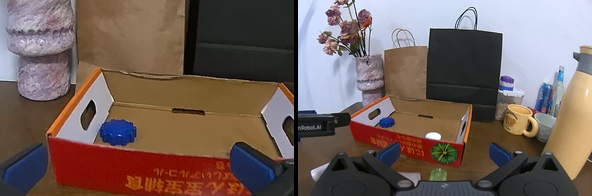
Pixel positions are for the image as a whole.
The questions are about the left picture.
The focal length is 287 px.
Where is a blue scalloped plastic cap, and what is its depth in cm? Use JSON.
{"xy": [118, 131], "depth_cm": 41.6}
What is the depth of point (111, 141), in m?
0.41
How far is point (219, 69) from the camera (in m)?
0.50
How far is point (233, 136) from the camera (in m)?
0.44
